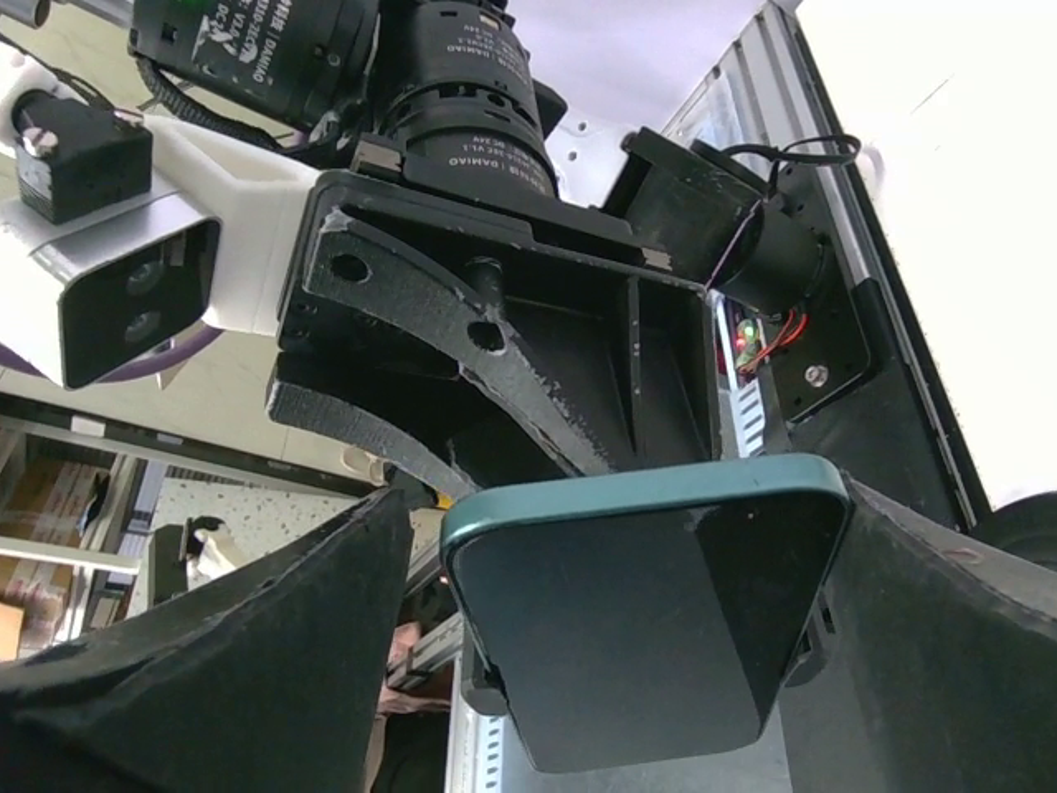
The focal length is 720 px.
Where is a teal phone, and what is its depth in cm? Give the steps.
Pixel: (639, 577)
Edge pixels: (474, 636), (814, 596)
Size in pixels = sqrt((814 - 474)^2 + (636 - 596)^2) = 342 px
Real size: about 6.8 cm
Depth = focal length * real size / size in pixels = 720 * 6.8 / 342 = 14.3 cm
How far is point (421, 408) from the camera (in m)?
0.20
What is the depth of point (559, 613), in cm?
13.7
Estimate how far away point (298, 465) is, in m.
2.51
